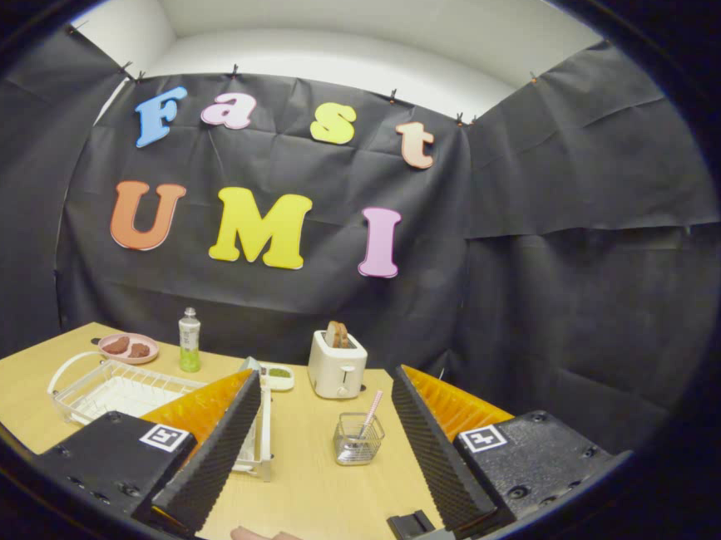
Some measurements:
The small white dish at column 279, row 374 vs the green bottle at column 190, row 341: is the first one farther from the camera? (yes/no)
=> Yes
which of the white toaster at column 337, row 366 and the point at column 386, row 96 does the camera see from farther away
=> The point at column 386, row 96
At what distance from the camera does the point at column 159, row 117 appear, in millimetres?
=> About 703 millimetres
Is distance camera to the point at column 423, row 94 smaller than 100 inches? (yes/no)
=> Yes
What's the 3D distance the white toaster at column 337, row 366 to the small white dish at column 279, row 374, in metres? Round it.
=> About 0.21 metres
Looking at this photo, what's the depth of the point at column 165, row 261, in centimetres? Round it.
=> About 79 centimetres
